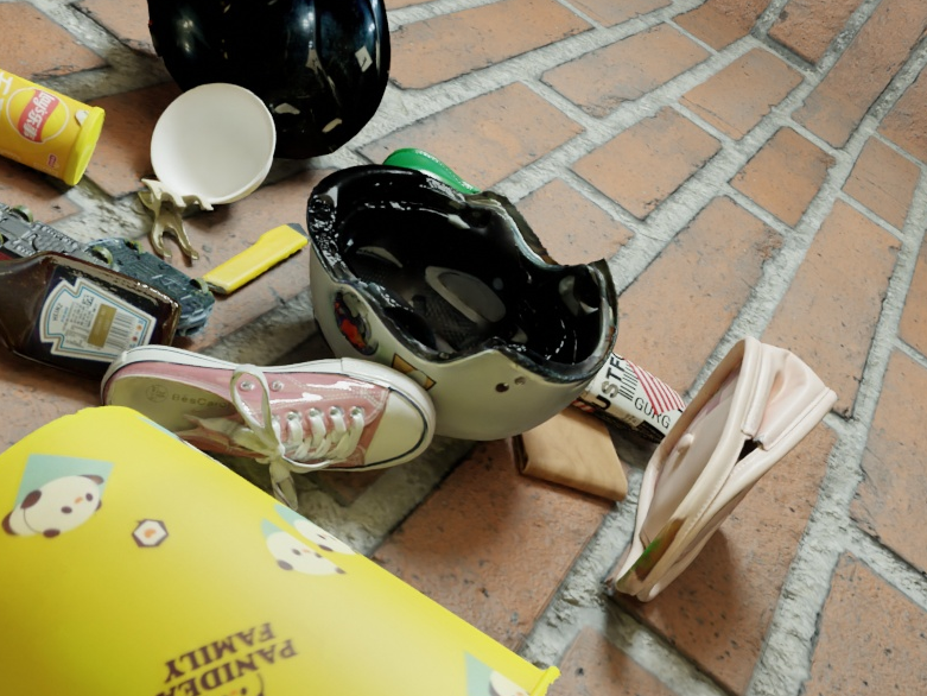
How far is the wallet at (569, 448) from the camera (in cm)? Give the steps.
Edge pixels: (512, 441), (625, 474)
Real span across the line of sight ≈ 10.7 cm
Span in pixels = √((625 − 512)² + (474 − 441)²) = 118 px
Focal length ≈ 1090 px
Depth = focal length × real span / span in pixels = 1090 × 10.7 / 118 = 98.8 cm
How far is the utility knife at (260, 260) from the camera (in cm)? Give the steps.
Edge pixels: (209, 289), (302, 229)
Real span across the line of sight ≈ 9.9 cm
Span in pixels = √((302 − 209)² + (289 − 229)²) = 111 px
Depth = focal length × real span / span in pixels = 1090 × 9.9 / 111 = 97.2 cm
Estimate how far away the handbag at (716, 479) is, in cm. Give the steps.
Edge pixels: (808, 365), (608, 582)
Real span across the line of sight ≈ 23.9 cm
Span in pixels = √((808 − 608)² + (582 − 365)²) = 295 px
Depth = focal length × real span / span in pixels = 1090 × 23.9 / 295 = 88.3 cm
